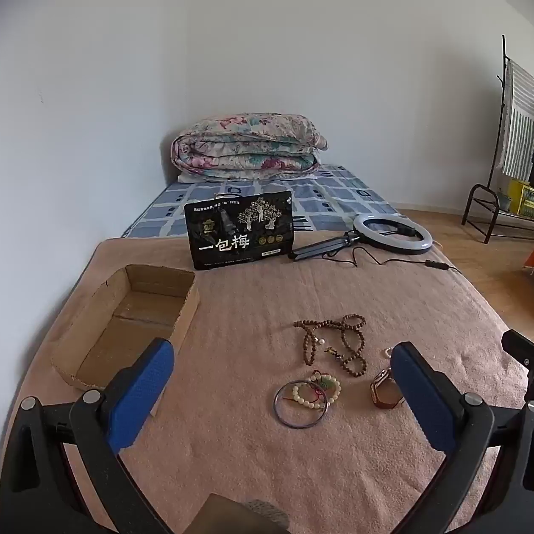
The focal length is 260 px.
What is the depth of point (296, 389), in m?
0.329
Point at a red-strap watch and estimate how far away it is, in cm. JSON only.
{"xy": [385, 391], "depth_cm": 32.3}
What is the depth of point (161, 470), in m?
0.217
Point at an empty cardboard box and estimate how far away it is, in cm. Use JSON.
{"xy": [130, 321], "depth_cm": 40.6}
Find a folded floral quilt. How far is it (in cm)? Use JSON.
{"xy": [248, 146], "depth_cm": 112.9}
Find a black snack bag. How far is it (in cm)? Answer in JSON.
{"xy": [240, 229], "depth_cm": 55.9}
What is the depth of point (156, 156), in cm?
100.0
